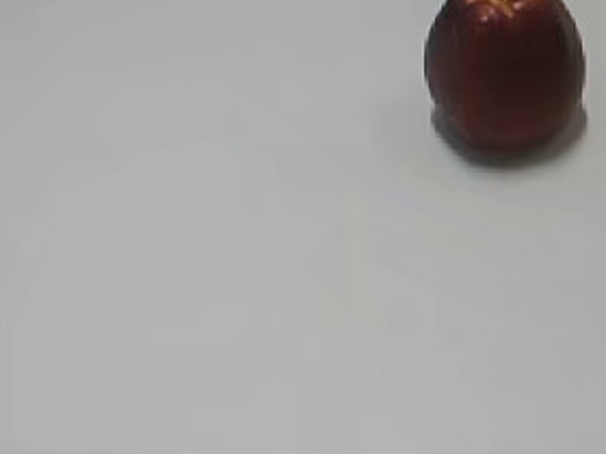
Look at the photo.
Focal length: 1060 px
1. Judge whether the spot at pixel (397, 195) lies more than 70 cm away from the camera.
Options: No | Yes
No
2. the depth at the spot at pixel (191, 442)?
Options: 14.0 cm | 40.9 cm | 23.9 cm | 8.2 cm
40.9 cm
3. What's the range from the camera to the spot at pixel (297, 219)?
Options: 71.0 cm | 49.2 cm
49.2 cm
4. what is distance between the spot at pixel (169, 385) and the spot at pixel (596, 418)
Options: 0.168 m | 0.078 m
0.168 m
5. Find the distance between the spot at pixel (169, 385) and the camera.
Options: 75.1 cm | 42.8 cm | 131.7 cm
42.8 cm
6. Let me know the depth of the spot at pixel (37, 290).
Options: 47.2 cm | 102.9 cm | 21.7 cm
47.2 cm
